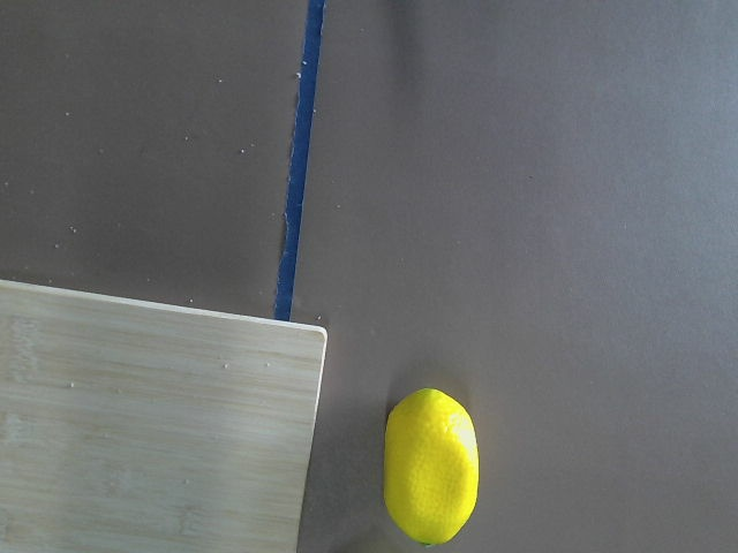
Query: What is the depth value of the surface at (346, 260)?
Result: Around 12.9 in
Query: Camera-to-surface at (121, 234) range?
Result: Around 12.8 in
Query: How far away from the viewer does the surface at (159, 35) sit?
Result: Around 12.6 in
Query: i need the depth for the surface at (610, 470)
Result: Around 13.4 in
Query: How far does the camera sit from the surface at (181, 129)?
Result: Around 12.7 in
Query: Tell me the distance between the surface at (610, 470) and the surface at (128, 146).
Result: Around 14.3 in
Query: How far from the surface at (181, 129) is the surface at (121, 234)?
Result: Around 2.9 in
